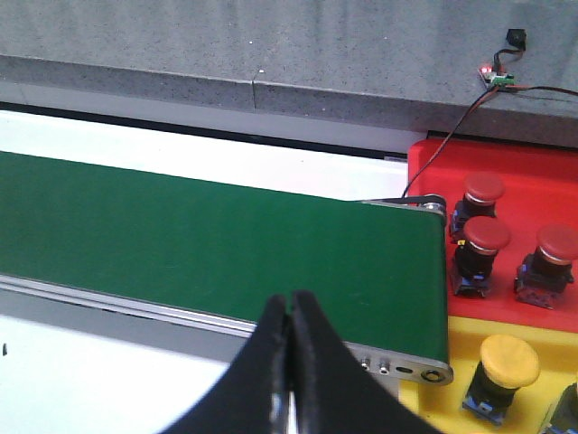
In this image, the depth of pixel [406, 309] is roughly 33.9cm.
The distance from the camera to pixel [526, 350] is 30.5cm.
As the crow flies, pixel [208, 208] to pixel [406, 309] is 20.1cm.
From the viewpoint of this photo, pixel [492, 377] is 29.8cm away.
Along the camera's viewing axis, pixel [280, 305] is 10.3cm out.
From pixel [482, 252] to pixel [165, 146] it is 42.5cm.
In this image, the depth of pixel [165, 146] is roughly 61.5cm.
